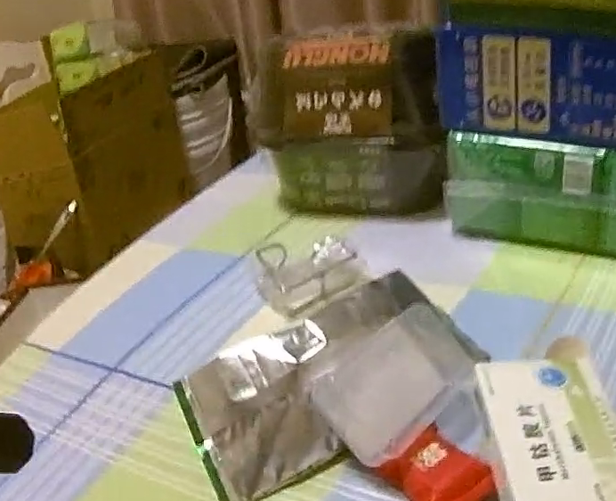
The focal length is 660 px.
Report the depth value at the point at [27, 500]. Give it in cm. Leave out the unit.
38.5
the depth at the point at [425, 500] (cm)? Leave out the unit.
31.6
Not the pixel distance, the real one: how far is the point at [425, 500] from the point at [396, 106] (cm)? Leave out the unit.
35.0
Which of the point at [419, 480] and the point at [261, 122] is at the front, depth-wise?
point at [419, 480]
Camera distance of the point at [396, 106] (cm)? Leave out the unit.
56.2
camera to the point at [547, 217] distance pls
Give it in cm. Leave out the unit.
51.6
